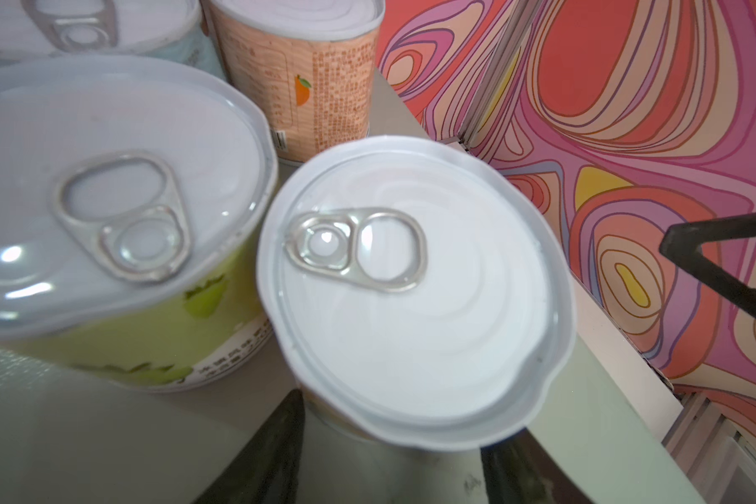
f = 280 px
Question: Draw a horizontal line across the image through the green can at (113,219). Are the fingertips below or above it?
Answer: The fingertips appear below the green can at (113,219) in the image.

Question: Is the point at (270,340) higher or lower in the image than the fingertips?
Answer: In the image, the point at (270,340) appears higher than the fingertips.

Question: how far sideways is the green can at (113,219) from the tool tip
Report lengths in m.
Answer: The arm's lateral step to align the jaws with the green can at (113,219) is 0.057 m left.

